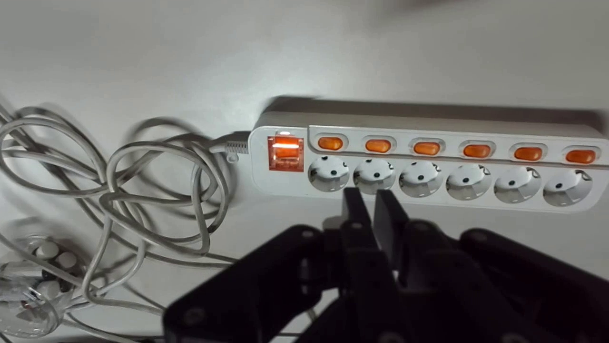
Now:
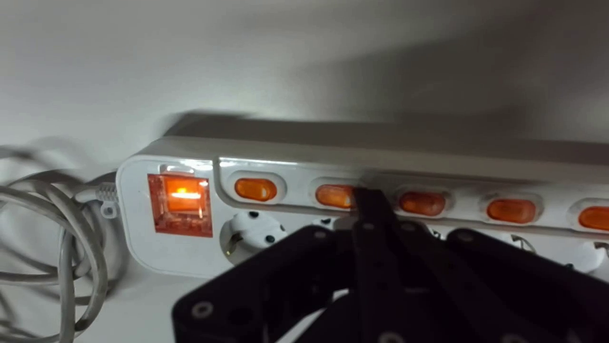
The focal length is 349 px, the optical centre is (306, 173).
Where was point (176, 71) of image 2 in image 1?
[275, 70]
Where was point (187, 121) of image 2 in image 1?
[279, 102]
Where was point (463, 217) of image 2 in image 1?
[449, 156]
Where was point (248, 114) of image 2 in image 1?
[319, 95]
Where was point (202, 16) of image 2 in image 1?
[294, 37]
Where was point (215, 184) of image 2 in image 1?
[307, 141]
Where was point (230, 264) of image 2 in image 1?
[313, 187]
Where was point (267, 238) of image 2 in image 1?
[332, 172]
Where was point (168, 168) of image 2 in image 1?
[280, 133]
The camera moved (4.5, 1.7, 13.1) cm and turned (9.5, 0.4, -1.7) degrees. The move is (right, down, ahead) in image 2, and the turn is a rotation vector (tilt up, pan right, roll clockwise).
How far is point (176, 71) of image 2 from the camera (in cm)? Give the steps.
In image 1: (275, 70)
Lens distortion: small
Corrected for the turn = (275, 70) rotated by (-9.5, -0.4, 1.7) degrees = (276, 130)
Parallax in x = 276 − 176 = 100 px
Pixels from centre = 276 − 306 = -30 px
Depth = (focal length × move right − pixels from centre × move ahead) / parallax = (349 × 4.5 − (-30) × 13.1) / 100 = (1570.5 − (-393)) / 100 = 1963.5 / 100 = 19.6 cm
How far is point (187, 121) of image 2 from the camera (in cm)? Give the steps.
In image 1: (279, 102)
Lens distortion: small
Corrected for the turn = (279, 102) rotated by (-9.5, -0.4, 1.7) degrees = (278, 160)
Parallax in x = 278 − 187 = 91 px
Pixels from centre = 278 − 306 = -28 px
Depth = (focal length × move right − pixels from centre × move ahead) / parallax = (349 × 4.5 − (-28) × 13.1) / 91 = (1570.5 − (-366.8)) / 91 = 1937.3 / 91 = 21.3 cm
